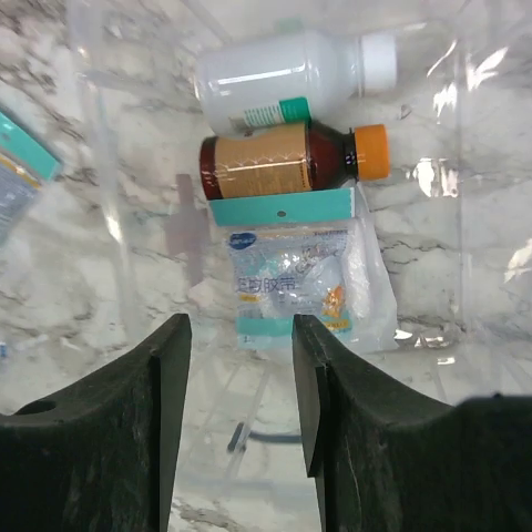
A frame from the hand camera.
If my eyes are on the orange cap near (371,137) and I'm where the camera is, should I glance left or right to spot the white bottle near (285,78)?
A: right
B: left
B
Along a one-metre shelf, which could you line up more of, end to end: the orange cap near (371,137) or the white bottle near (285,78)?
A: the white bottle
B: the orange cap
B
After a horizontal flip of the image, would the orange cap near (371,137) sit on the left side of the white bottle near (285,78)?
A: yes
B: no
A
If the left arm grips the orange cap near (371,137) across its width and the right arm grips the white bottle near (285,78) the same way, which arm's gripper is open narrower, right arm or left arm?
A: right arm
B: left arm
B
